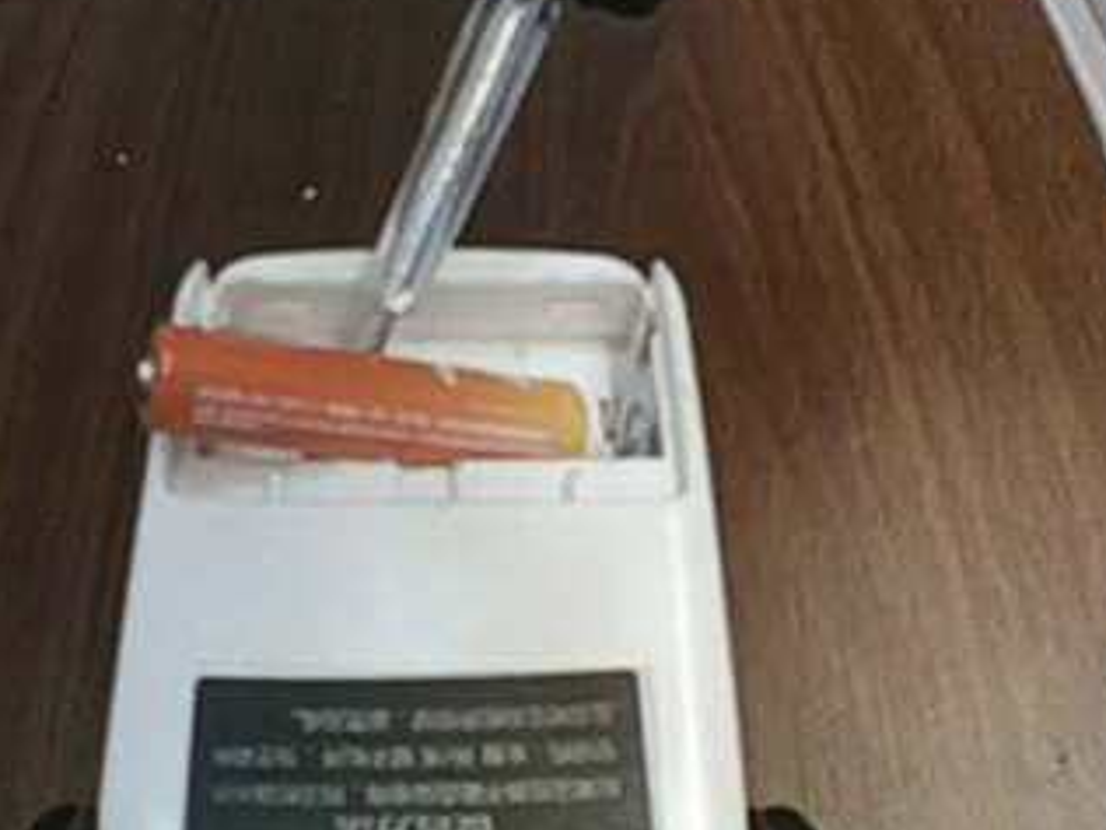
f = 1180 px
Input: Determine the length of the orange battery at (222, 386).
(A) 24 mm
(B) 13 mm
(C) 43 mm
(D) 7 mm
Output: C
